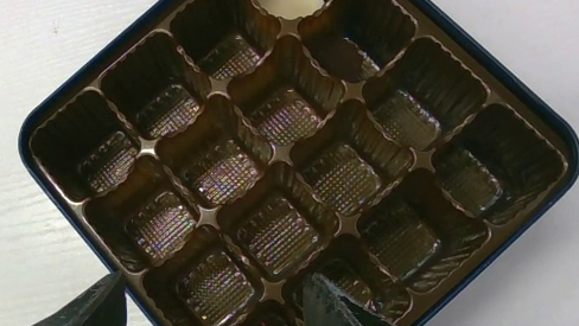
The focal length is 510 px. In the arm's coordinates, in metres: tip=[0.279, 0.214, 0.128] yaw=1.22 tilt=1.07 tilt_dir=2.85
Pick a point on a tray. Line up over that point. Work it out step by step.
Tray: pixel (263, 149)
Spot straight below the gripper: (236, 298)
Error right in the picture ≈ 0.015 m
Error up in the picture ≈ 0.069 m
Picture right, in the arm's axes = (cos(yaw), sin(yaw)) = (cos(1.22), sin(1.22)) = (0.344, 0.939)
Picture up, in the arm's axes = (-sin(yaw), cos(yaw)) = (-0.939, 0.344)
Move = error right · picture right + error up · picture up = 0.015 · (0.344, 0.939) + 0.069 · (-0.939, 0.344) = (-0.060, 0.038) m
New position = tip + move = (0.279, 0.214) + (-0.060, 0.038) = (0.219, 0.252) m
Distance to move = √((-0.060)² + 0.038²) = 0.071 m
Lined up already (within 0.02 m)? 0.071 ≥ 0.02, so no
